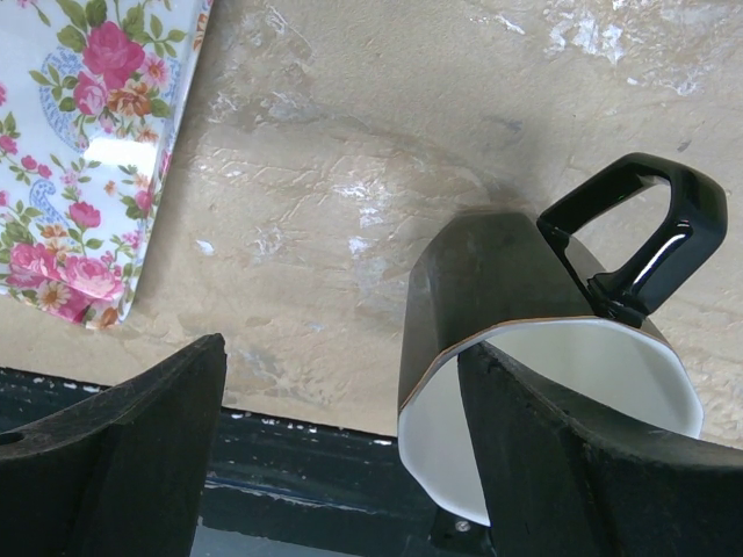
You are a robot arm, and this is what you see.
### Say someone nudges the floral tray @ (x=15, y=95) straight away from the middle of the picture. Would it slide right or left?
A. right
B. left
B

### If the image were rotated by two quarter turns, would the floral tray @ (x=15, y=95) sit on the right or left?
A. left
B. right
B

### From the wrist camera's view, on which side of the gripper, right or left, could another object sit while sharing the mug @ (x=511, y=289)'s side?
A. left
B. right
B

